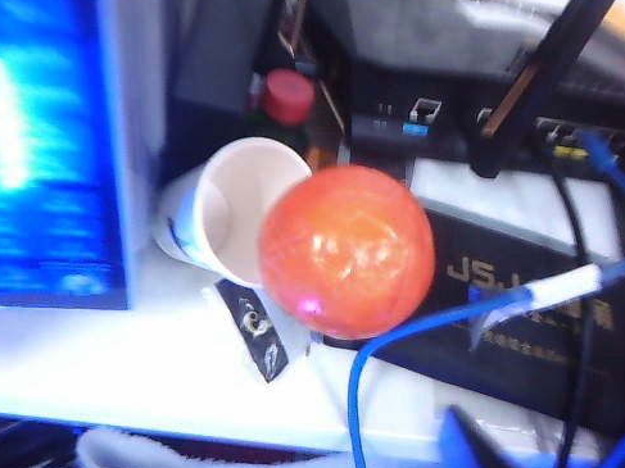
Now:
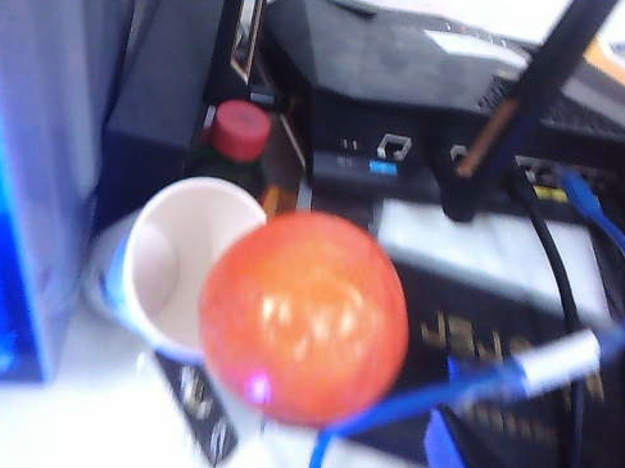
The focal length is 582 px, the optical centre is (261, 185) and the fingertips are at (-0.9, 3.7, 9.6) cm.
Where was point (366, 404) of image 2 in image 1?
[399, 320]
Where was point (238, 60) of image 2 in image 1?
[284, 34]
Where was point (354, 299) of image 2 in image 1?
[390, 235]
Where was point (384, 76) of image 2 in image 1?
[416, 46]
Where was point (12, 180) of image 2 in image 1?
[121, 136]
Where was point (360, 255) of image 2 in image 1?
[394, 201]
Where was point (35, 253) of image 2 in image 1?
[131, 198]
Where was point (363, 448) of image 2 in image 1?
[395, 369]
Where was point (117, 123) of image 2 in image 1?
[180, 91]
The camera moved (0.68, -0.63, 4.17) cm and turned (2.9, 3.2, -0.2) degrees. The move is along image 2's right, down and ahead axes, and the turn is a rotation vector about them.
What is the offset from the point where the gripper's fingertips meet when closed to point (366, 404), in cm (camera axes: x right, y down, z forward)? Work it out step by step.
Match in image 1: (399, 320)
Lens distortion: small
Corrected for the turn = (399, 320) rotated by (-2.9, -3.2, 0.2) degrees = (366, 350)
Disparity in y = 350 − 404 = -54 px
Pixels from centre = 350 − 185 = 165 px
Depth = (focal length × move down − pixels from centre × move ahead) ÷ disparity = (582 × (-0.63) − 165 × 4.17) ÷ (-54) = (-366.66 − 688.05) ÷ (-54) = -1054.71 ÷ (-54) = 19.5 cm
Right of the camera = (x − centre x) × depth ÷ focal length = (366 − 261) × 19.5 ÷ 582 = 3.5 cm
Down from the camera = (y − centre y) × depth ÷ focal length = (404 − 185) × 19.5 ÷ 582 = 7.3 cm
Offset = (right, down, depth) − fingertips = (3.5, 7.3, 19.5) − (-0.9, 3.7, 9.6) = (4.4, 3.6, 9.9) cm
Between the fingers? no
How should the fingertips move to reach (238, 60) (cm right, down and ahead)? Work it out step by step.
Match in image 1: (284, 34)
Lens distortion: small
Corrected for the turn = (284, 34) rotated by (-2.9, -3.2, 0.2) degrees = (252, 65)
Disparity in x = 252 − 238 = 14 px
Pixels from centre = 252 − 261 = -9 px
Depth = (focal length × move right − pixels from centre × move ahead) ÷ disparity = (582 × 0.68 − (-9) × 4.17) ÷ 14 = (395.76 − (-37.53)) ÷ 14 = 433.29 ÷ 14 = 30.9 cm
Right of the camera = (x − centre x) × depth ÷ focal length = (238 − 261) × 30.9 ÷ 582 = -1.2 cm
Down from the camera = (y − centre y) × depth ÷ focal length = (60 − 185) × 30.9 ÷ 582 = -6.6 cm
Offset = (right, down, depth) − fingertips = (-1.2, -6.6, 30.9) − (-0.9, 3.7, 9.6) = (-0.3, -10.3, 21.3) cm
Between the fingers? no
